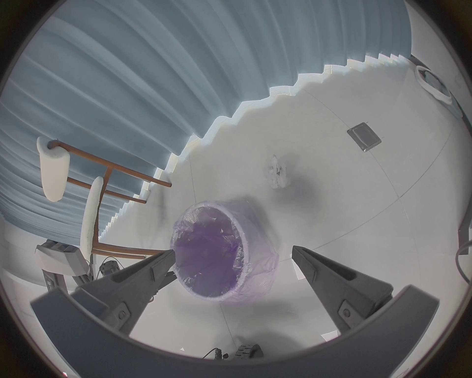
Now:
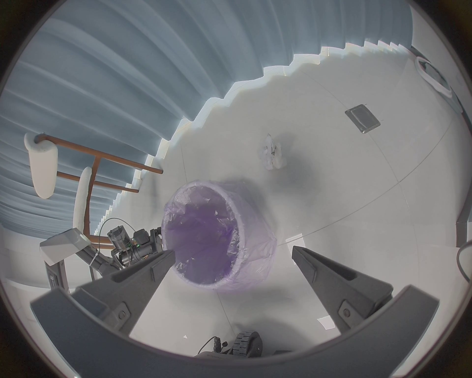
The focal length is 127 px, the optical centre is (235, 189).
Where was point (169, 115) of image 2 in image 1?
[179, 131]
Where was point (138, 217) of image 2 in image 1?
[144, 227]
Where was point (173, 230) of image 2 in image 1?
[182, 246]
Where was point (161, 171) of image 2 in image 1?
[170, 185]
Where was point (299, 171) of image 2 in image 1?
[302, 190]
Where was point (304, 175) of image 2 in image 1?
[307, 194]
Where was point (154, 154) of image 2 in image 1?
[163, 168]
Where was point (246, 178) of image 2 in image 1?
[252, 196]
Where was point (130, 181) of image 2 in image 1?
[138, 192]
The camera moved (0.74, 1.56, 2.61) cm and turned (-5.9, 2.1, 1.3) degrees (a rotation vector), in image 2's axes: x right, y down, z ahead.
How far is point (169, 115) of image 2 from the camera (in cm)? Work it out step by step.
Match in image 1: (179, 131)
Lens distortion: too large to triangulate
Estimated depth ≈ 63.9 cm
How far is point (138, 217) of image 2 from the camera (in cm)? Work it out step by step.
Match in image 1: (144, 227)
Lens distortion: too large to triangulate
Estimated depth ≈ 78.6 cm
